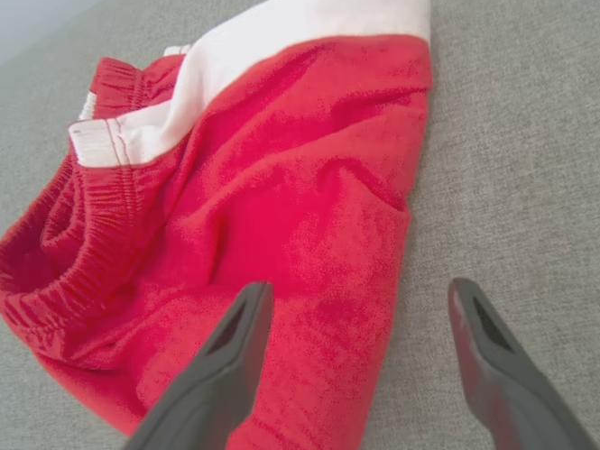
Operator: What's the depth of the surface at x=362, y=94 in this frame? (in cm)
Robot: 15.5 cm.
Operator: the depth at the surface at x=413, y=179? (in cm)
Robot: 14.6 cm.
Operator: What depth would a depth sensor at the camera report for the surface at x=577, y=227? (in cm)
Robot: 12.1 cm.
